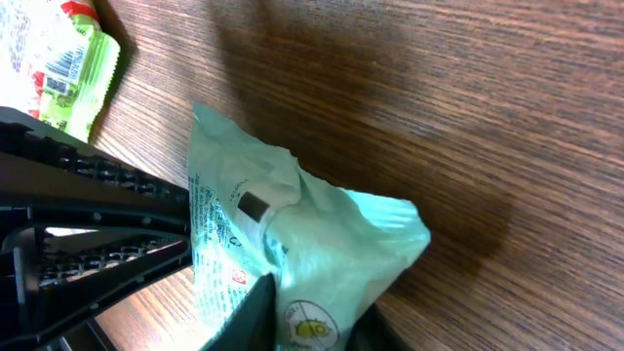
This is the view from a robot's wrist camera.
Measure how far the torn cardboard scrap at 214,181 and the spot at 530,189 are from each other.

not in view

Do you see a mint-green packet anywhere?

yes

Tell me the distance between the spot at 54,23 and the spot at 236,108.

about 10.3 centimeters

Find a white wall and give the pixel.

can't see any white wall

